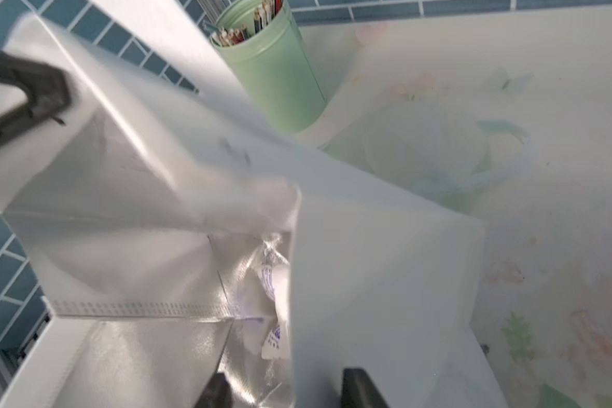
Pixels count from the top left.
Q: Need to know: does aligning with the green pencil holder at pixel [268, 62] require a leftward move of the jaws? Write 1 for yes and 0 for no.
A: 1
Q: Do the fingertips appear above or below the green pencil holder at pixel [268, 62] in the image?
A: below
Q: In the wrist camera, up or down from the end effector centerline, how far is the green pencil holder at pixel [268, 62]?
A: up 1.9 cm
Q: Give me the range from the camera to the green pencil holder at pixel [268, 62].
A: 44.8 cm
